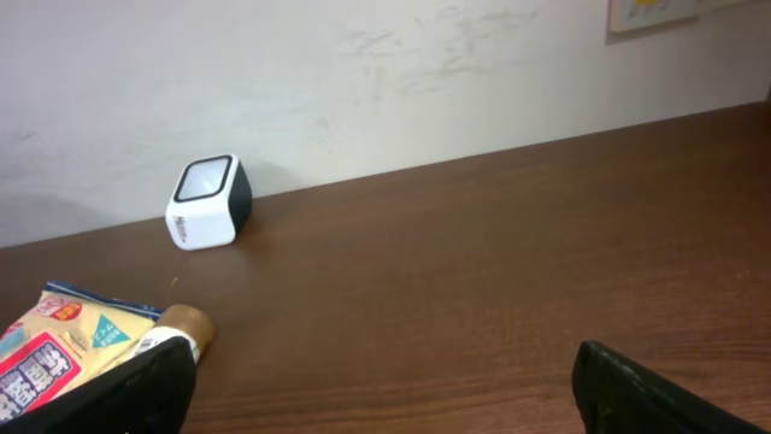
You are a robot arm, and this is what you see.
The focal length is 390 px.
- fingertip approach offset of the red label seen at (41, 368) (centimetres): 14
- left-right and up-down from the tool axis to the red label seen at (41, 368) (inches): left: 10, then down: 6
